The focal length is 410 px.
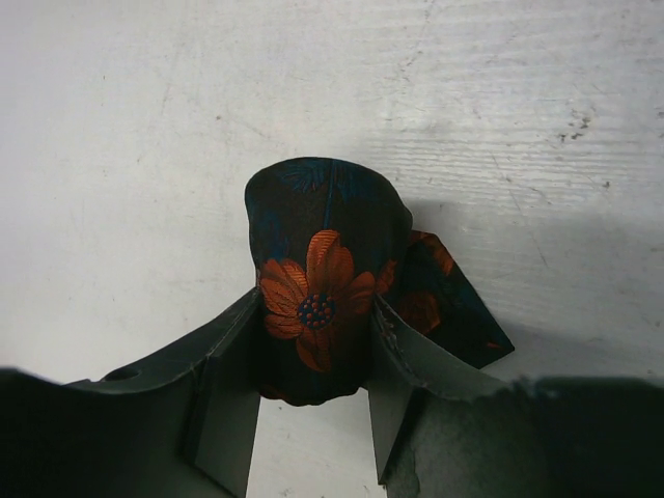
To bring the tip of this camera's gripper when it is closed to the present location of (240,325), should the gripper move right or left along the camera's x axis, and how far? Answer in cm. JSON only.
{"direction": "left", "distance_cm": 1.8}

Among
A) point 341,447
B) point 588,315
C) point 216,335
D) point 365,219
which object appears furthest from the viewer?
point 341,447

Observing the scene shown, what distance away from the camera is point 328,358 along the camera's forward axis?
119 millimetres

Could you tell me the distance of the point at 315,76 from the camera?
19.8 cm

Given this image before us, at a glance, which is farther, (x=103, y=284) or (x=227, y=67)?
(x=103, y=284)

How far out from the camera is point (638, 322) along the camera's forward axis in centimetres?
14.0

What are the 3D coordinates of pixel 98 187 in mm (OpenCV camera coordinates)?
(-167, -48, 292)

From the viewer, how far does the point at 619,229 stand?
0.14m

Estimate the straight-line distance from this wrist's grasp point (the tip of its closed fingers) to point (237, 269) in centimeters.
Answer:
9.4

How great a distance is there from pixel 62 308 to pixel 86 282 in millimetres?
43

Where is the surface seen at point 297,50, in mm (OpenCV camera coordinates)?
(-16, -101, 202)

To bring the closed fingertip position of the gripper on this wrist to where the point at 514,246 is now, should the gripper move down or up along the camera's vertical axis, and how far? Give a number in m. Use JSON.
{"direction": "up", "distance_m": 0.020}

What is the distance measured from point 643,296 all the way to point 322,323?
0.11 metres

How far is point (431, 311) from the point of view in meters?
0.17

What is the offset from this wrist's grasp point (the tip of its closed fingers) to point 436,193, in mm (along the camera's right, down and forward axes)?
(50, -43, 23)

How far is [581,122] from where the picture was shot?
145mm

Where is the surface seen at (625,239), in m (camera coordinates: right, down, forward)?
(0.103, -0.005, 0.141)

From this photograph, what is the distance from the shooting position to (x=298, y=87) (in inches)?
8.00

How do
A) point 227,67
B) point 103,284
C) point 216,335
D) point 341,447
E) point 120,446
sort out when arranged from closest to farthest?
1. point 120,446
2. point 216,335
3. point 341,447
4. point 227,67
5. point 103,284

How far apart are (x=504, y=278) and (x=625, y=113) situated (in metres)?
0.07

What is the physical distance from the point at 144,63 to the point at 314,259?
0.22 meters

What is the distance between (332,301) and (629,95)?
0.12 m

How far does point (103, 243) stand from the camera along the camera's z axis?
0.29 meters

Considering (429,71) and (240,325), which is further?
(429,71)

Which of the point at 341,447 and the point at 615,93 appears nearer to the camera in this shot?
the point at 615,93

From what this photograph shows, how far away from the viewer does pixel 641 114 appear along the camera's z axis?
137 mm

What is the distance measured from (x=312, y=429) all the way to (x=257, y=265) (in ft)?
0.40
